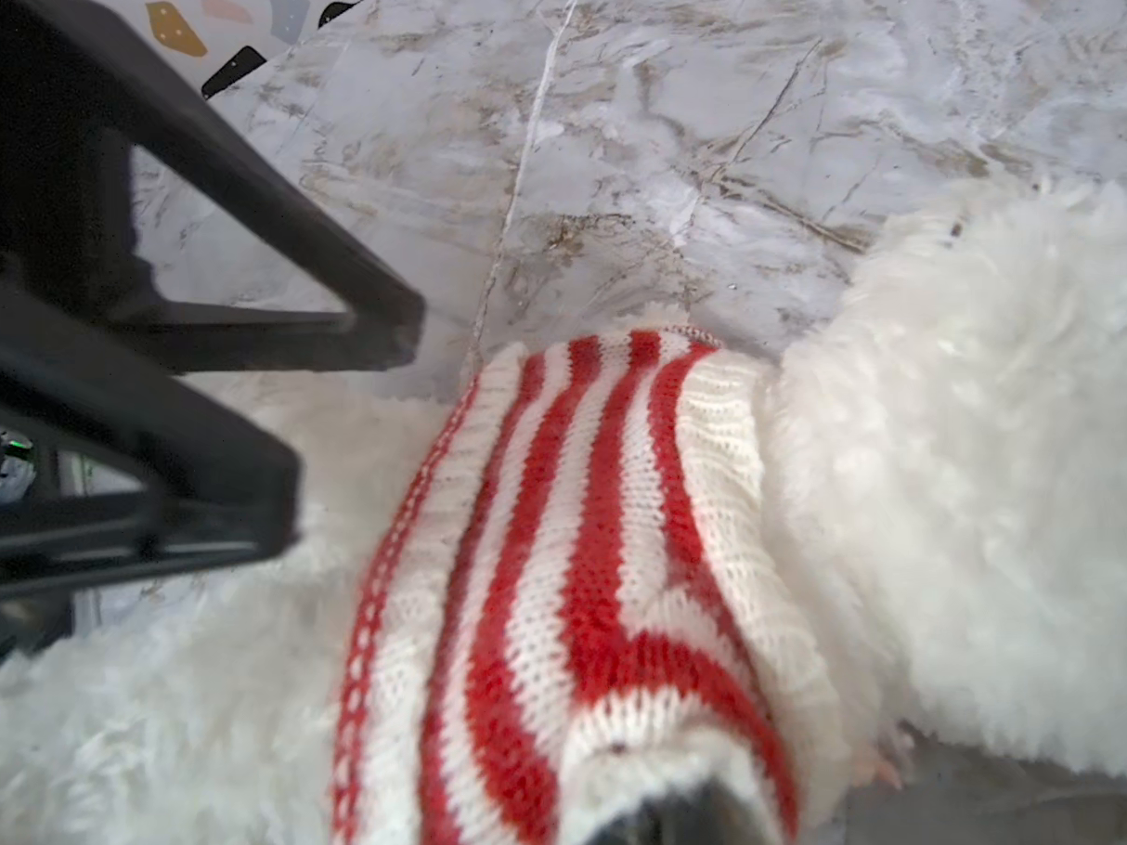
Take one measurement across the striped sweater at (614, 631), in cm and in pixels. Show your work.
True size ~ 7.4 cm
Edge pixels: (343, 680), (791, 600)
Size in the image = sqrt((791 - 343)**2 + (680 - 600)**2) = 455 px
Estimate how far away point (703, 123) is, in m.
0.314
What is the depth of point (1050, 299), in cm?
11.7
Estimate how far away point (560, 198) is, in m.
0.312
